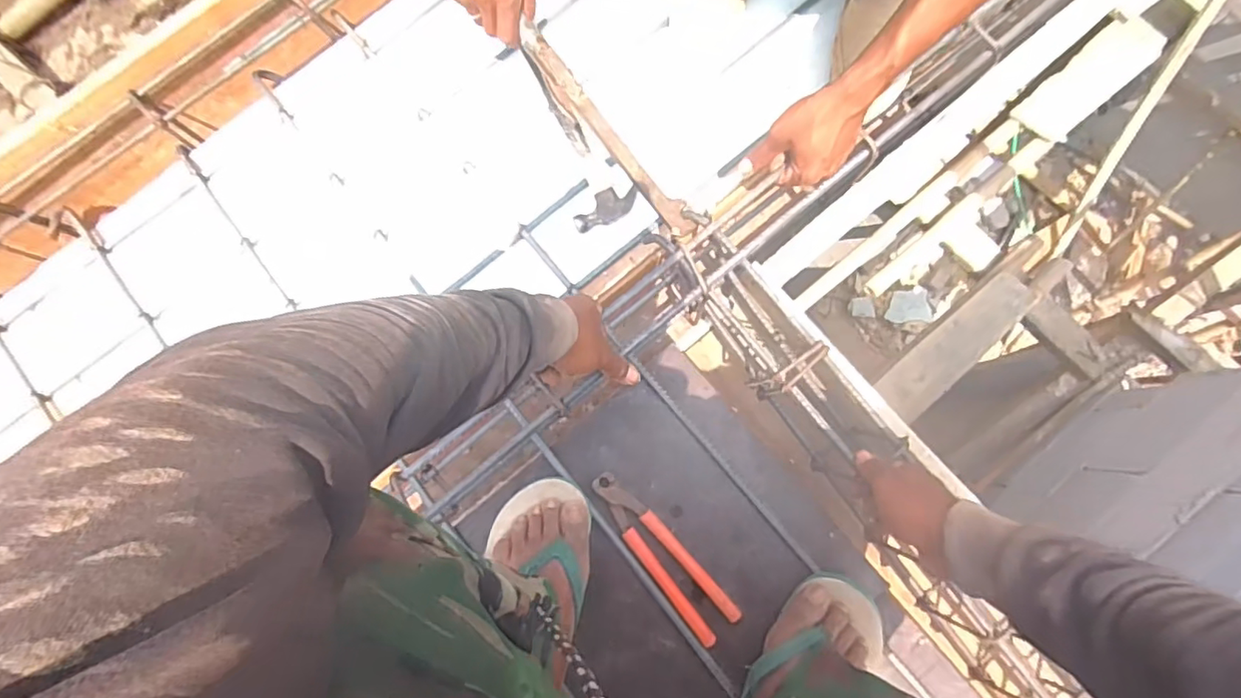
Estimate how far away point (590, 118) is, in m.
0.644
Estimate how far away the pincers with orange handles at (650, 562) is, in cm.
67.2
